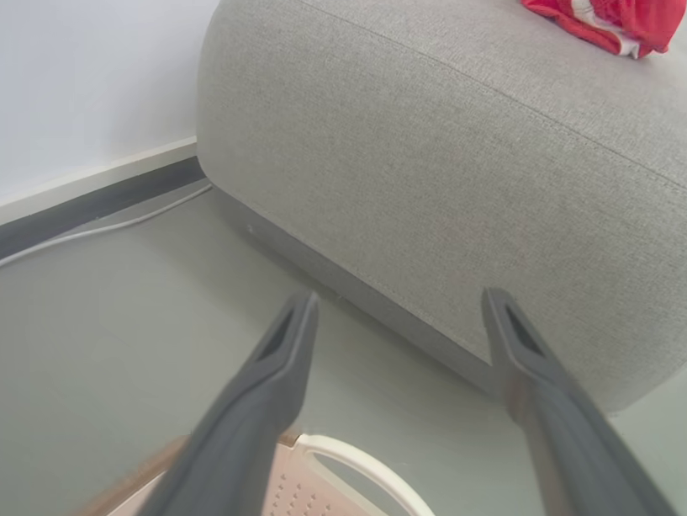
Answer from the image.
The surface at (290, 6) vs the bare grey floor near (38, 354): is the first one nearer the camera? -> yes
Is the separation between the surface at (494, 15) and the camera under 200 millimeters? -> no
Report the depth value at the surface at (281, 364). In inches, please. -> 3.3 inches
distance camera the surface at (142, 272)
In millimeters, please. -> 547 millimeters
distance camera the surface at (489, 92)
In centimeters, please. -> 30.3 centimeters
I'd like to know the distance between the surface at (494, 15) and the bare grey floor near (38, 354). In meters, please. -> 0.548 meters
